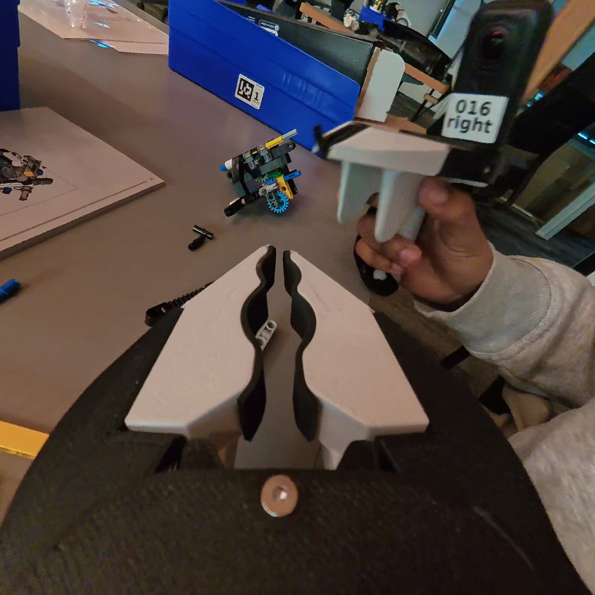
Farther one, the blue pin at (x=2, y=291) or the spot at (x=556, y=398)?
1: the blue pin at (x=2, y=291)
2: the spot at (x=556, y=398)
2
the spot at (x=325, y=24) or the part-built model at (x=263, y=173) nearer to camera
1: the part-built model at (x=263, y=173)
2: the spot at (x=325, y=24)
1
Estimate, in the real 3D scene, the distance from the blue pin at (x=2, y=291) to the part-built model at (x=263, y=173).
1: 9.5 cm
2: 20.8 cm
3: 2.0 cm
4: 4.4 cm
2
